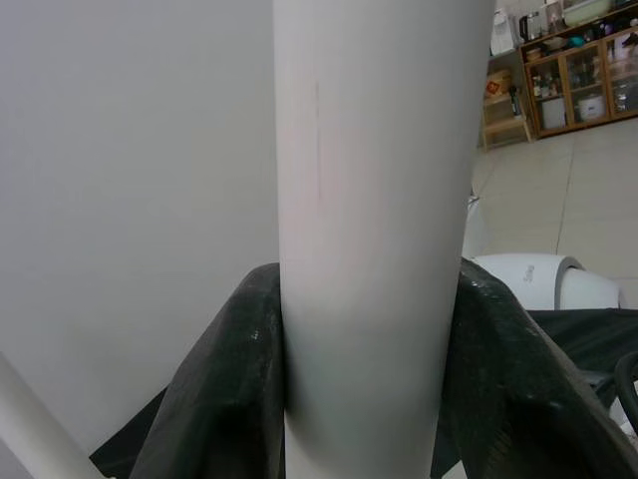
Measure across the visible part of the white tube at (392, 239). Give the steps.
Physical size ≈ 3.1 cm
Edge pixels: (280, 239), (462, 239)
Size in the image = 462 - 280 = 182 px
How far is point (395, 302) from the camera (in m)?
0.064
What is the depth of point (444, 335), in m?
0.072
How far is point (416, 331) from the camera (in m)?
0.068
